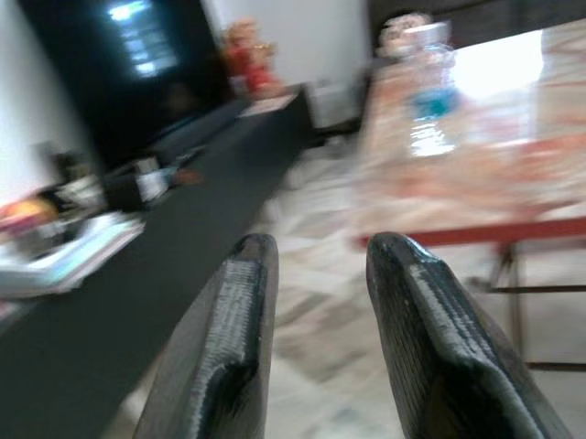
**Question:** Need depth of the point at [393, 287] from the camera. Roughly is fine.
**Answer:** about 0.08 m

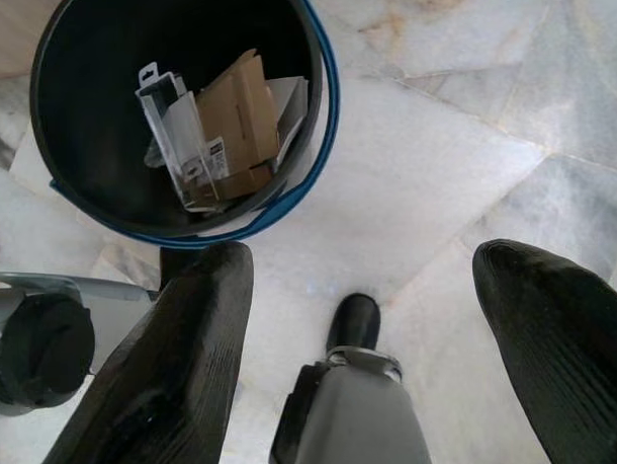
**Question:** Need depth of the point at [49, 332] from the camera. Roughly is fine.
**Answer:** about 0.30 m

